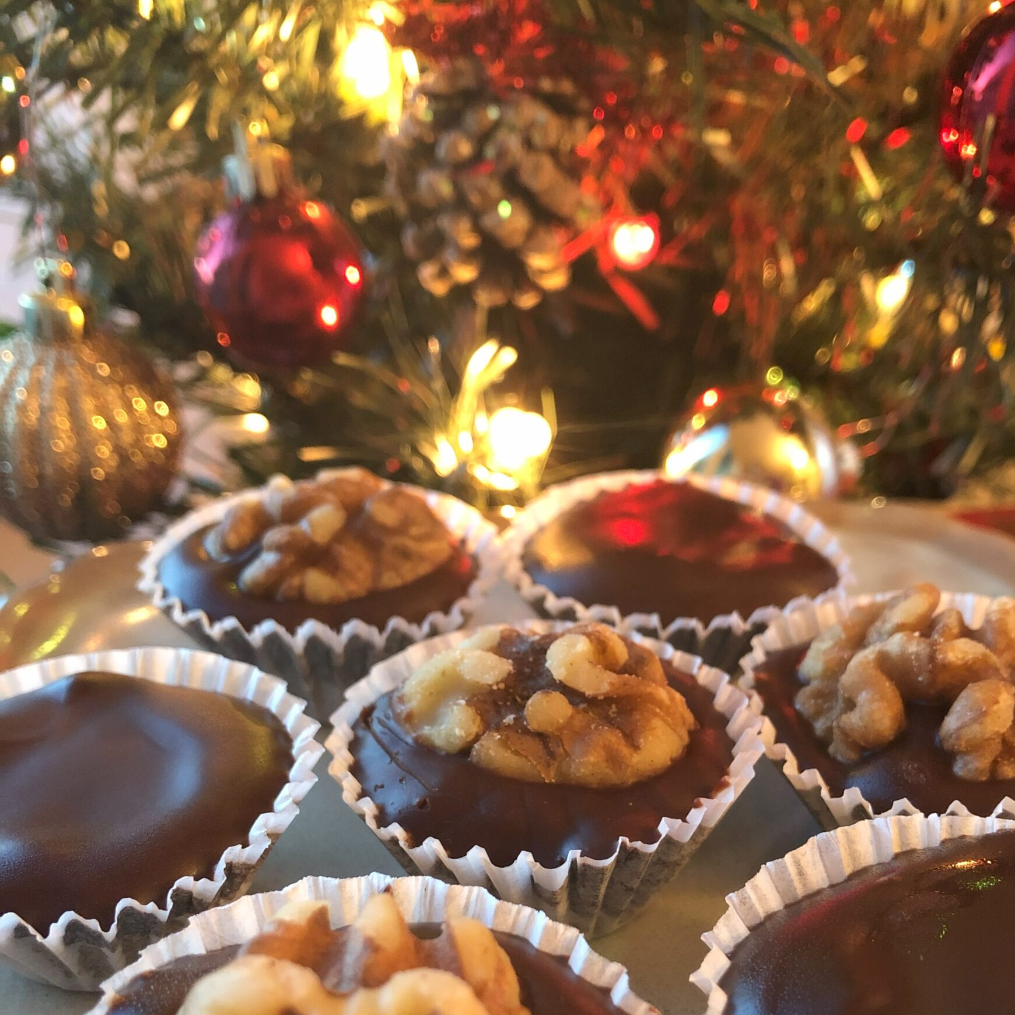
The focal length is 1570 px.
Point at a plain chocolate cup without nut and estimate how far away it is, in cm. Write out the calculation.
Location: (650, 624)
Endpoints: (494, 552), (850, 576)
Apparent size = sqrt((850 - 494)^2 + (576 - 552)^2) = 357 px
Physical size: about 4.3 cm
Depth = focal length * physical size / apparent size = 1570 * 4.3 / 357 = 18.9 cm
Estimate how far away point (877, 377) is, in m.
0.212
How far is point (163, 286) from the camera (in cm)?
20.1
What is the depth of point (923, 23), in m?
0.172
